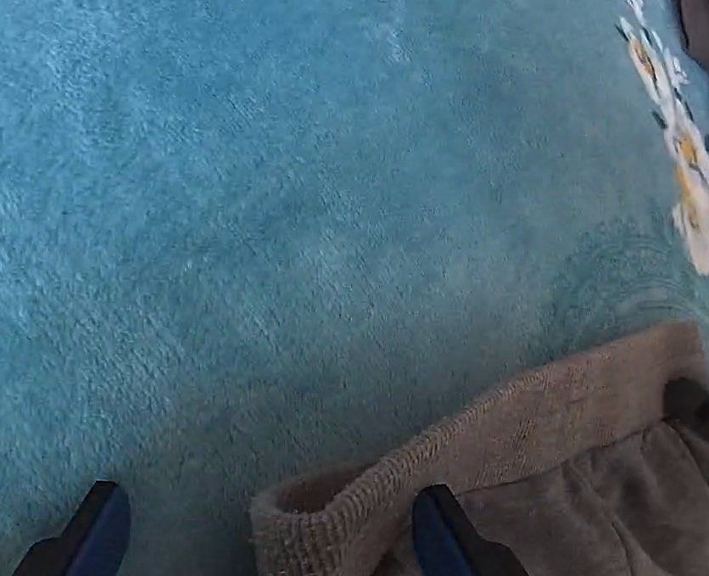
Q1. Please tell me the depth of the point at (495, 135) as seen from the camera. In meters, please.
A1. 0.176 m

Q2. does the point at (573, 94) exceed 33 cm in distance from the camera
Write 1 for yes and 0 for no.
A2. 0

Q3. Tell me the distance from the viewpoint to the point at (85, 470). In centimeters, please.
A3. 10.0 cm

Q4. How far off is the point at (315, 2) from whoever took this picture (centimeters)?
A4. 13.9 cm

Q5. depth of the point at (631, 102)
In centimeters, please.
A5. 24.4 cm

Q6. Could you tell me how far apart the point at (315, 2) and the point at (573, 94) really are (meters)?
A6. 0.129 m

